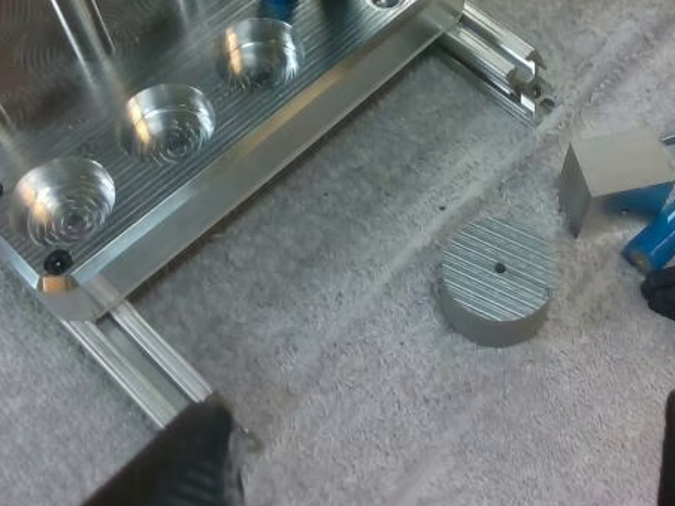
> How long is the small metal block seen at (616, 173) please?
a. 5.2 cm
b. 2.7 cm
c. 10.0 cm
a.
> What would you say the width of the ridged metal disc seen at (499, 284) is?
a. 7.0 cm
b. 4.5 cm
b.
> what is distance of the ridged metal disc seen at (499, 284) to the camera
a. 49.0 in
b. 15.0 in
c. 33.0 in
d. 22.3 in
b.
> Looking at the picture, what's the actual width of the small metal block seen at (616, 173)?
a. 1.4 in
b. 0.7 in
a.
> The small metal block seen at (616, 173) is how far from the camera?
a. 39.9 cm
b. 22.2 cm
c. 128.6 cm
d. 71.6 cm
a.
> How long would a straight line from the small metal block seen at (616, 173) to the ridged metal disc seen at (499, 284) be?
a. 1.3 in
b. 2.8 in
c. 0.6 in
b.
